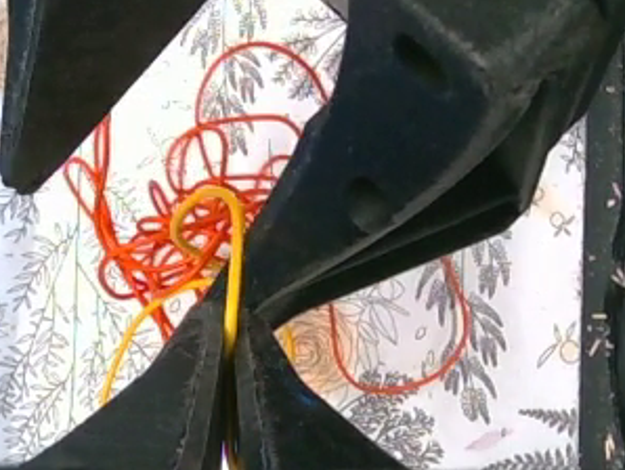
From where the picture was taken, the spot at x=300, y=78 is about 34.2 centimeters away.
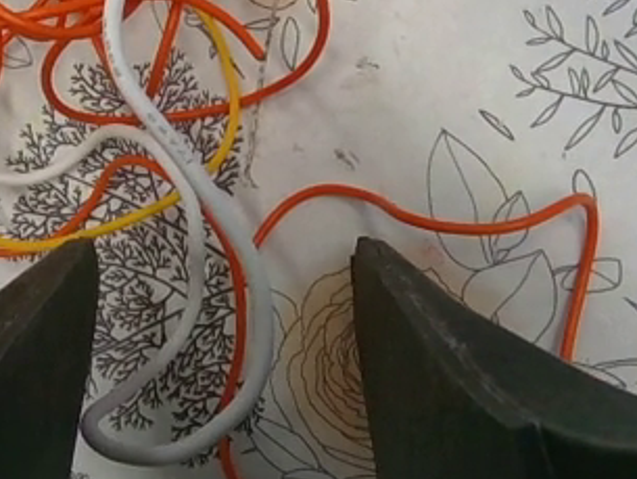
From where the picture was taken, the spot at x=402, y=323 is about 10.9 centimeters away.
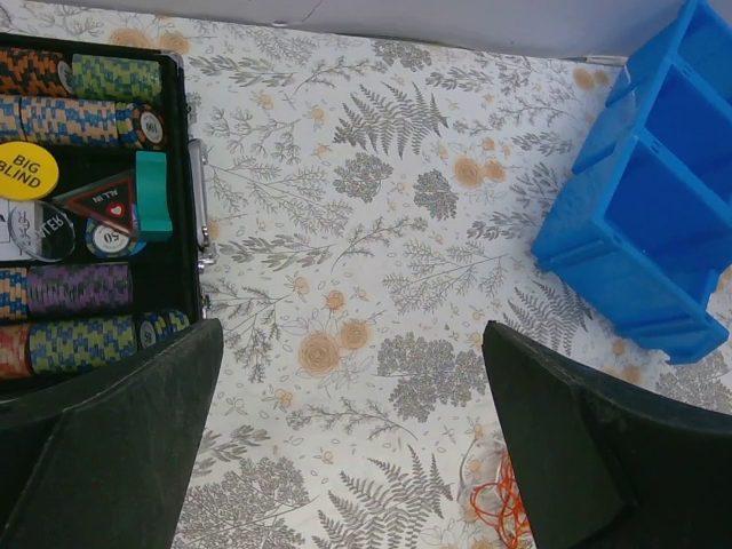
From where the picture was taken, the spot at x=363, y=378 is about 43.8 centimeters away.
